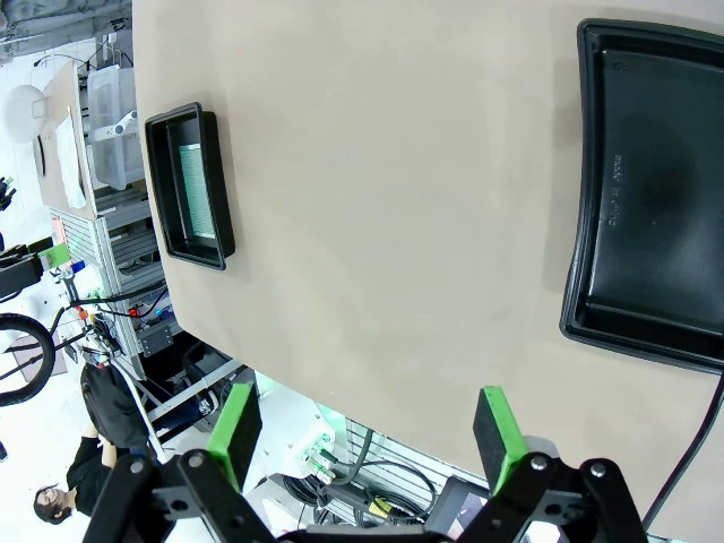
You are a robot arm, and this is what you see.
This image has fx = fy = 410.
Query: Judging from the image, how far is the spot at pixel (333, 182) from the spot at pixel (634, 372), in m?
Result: It's about 0.282 m.
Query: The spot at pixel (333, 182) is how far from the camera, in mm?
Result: The camera is 339 mm from the spot at pixel (333, 182).
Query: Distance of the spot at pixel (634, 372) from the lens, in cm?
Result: Looks like 23.7 cm.
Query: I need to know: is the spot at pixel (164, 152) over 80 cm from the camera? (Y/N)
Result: N.
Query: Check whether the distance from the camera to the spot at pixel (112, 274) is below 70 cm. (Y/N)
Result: N.
